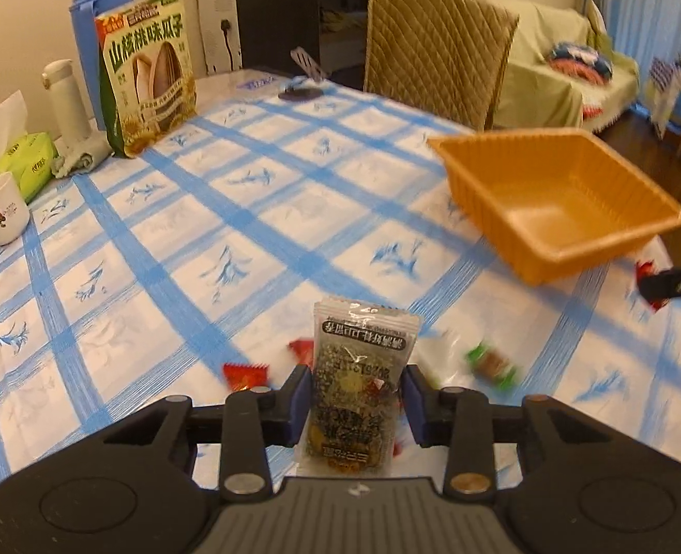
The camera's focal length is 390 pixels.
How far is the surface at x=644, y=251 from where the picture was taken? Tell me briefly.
Close to 36.8 cm.
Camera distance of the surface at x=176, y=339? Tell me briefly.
Roughly 30.4 cm from the viewpoint.
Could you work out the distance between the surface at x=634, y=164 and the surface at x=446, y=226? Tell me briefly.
Best guess: 274.4 cm.
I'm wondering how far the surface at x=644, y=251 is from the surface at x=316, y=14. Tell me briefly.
Roughly 116.0 cm in a straight line.
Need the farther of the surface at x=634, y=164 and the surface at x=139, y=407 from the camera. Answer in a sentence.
The surface at x=634, y=164 is the farther one.
